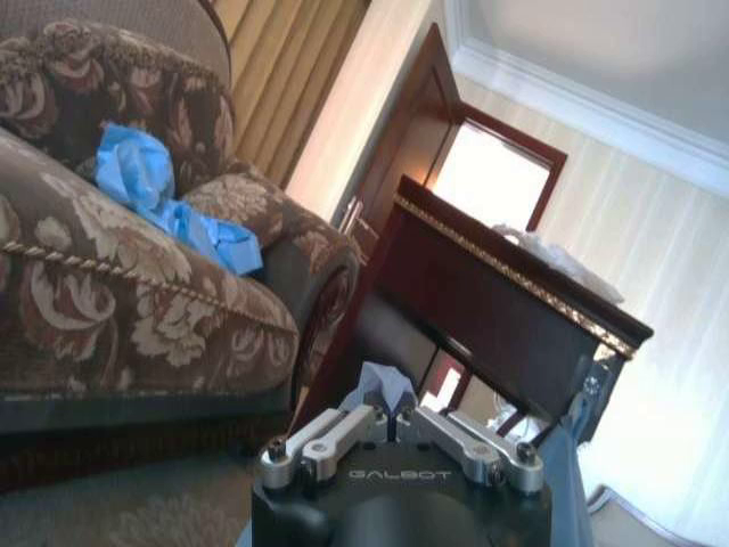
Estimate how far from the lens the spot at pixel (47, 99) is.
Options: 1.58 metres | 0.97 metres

0.97 metres

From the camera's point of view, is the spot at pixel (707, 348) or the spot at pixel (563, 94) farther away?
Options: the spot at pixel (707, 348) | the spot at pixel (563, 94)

the spot at pixel (563, 94)

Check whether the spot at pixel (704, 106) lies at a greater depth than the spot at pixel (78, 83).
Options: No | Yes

Yes

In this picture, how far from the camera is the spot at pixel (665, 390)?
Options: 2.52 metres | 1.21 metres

2.52 metres

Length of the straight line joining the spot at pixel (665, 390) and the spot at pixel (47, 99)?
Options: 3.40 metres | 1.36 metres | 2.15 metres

3.40 metres

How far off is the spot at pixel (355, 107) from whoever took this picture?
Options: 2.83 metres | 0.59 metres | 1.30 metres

2.83 metres

